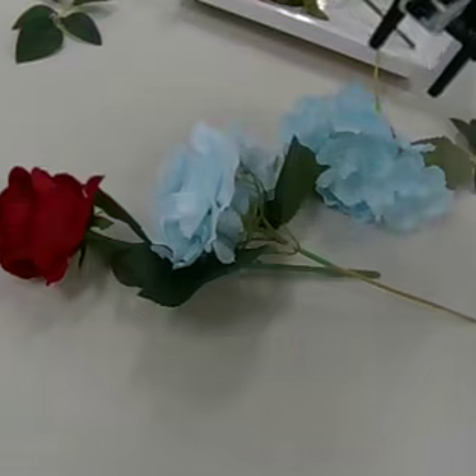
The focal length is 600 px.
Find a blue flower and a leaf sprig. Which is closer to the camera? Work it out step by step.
Blue flower: pixel (364, 167), depth ~ 52.3 cm
Leaf sprig: pixel (38, 29), depth ~ 63.6 cm
Compare the depths: 52.3 < 63.6
Closer: blue flower
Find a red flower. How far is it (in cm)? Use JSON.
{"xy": [38, 222], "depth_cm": 40.0}
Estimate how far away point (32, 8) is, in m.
0.660
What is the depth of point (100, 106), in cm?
58.4
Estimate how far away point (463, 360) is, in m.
0.474
